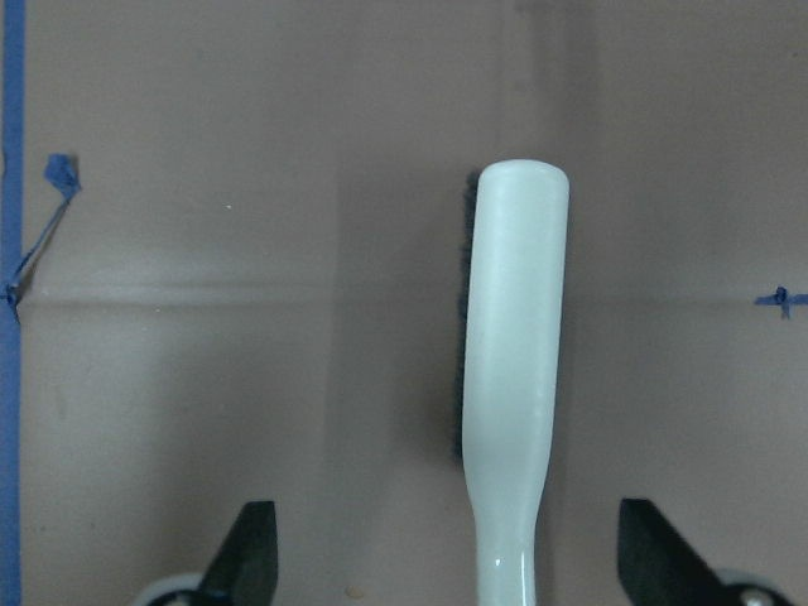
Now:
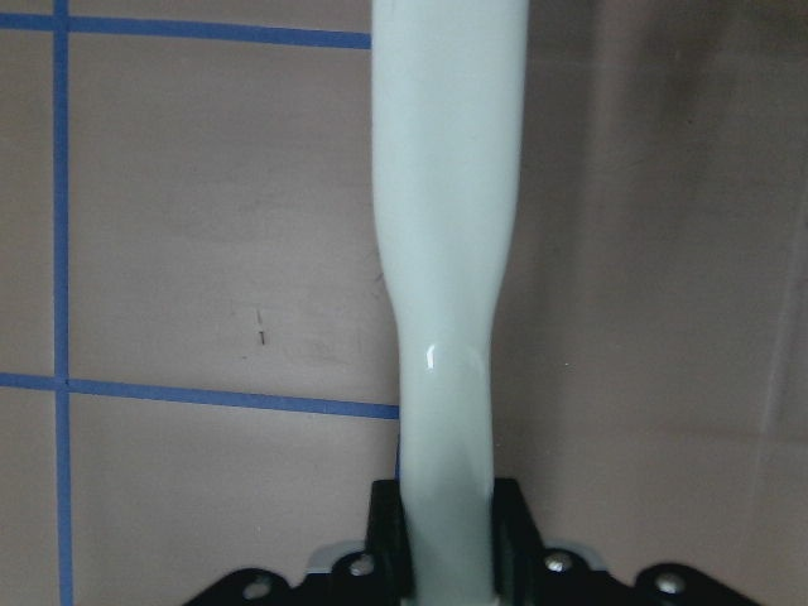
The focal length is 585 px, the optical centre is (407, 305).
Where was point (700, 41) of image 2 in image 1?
out of view
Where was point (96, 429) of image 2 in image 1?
out of view
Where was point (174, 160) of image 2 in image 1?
out of view
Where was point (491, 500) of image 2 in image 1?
on the gripper
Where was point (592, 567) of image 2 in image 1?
on the gripper
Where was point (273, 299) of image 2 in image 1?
out of view
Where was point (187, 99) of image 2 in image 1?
out of view
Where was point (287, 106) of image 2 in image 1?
out of view
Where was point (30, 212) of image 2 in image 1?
out of view
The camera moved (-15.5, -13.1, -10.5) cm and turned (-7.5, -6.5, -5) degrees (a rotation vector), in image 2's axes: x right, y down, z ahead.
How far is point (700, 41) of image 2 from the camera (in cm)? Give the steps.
Same point in image 1: out of view, so can't triangulate
Depth ≈ 35.9 cm
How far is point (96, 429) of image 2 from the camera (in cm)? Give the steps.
Same point in image 1: out of view, so can't triangulate
Depth ≈ 40.9 cm
